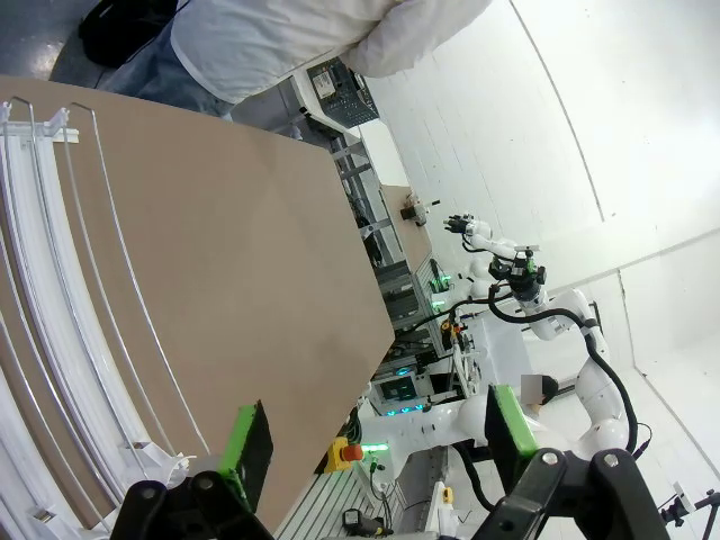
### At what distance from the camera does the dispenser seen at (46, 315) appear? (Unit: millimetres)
~272 mm

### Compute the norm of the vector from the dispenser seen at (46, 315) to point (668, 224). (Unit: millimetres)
~4634 mm

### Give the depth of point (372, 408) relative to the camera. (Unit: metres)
~1.193 m

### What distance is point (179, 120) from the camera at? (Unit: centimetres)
~52.6 cm

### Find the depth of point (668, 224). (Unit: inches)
~131.5 in

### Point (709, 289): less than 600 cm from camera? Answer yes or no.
Yes

